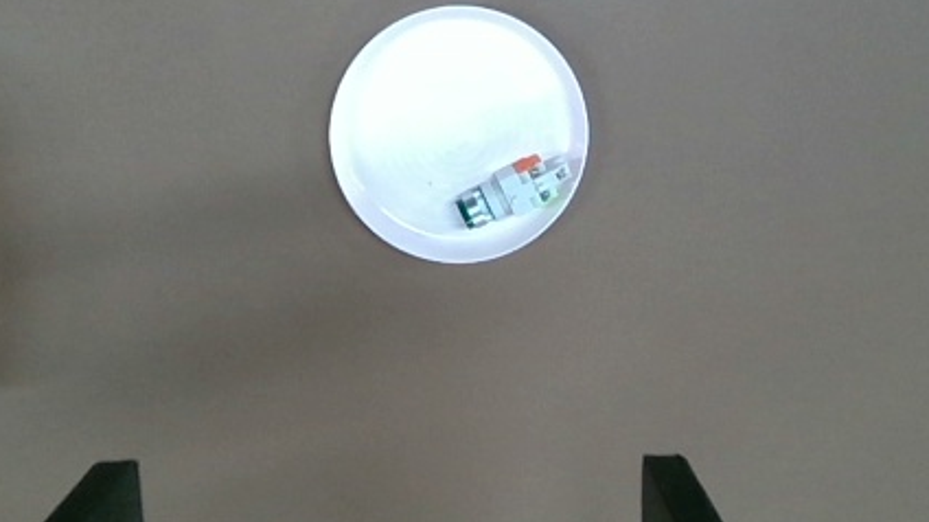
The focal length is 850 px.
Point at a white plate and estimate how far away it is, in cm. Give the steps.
Position in the image: (423, 108)
Endpoints: (342, 193), (575, 76)
Span in the image = √((575 − 342)² + (193 − 76)²) = 261 px
True span ≈ 18.7 cm
Distance from the camera = focal length × true span / span in the image = 850 × 18.7 / 261 = 60.9 cm
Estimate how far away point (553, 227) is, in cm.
63.5
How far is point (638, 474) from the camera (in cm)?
66.9
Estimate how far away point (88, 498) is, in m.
0.136
